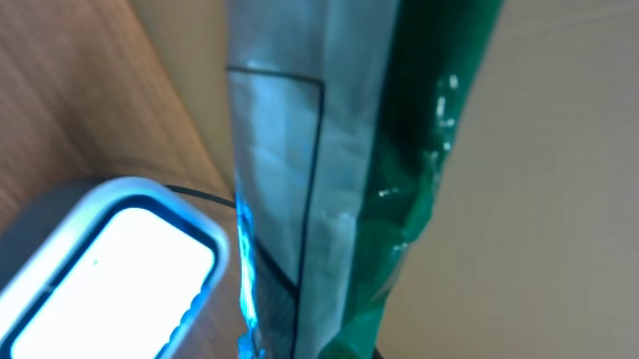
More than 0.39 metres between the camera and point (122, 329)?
Nope.
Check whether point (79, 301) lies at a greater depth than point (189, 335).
Nope.
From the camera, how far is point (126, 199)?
0.149 metres.
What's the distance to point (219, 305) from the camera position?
0.315 metres.
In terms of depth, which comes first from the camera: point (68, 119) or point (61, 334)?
Point (61, 334).
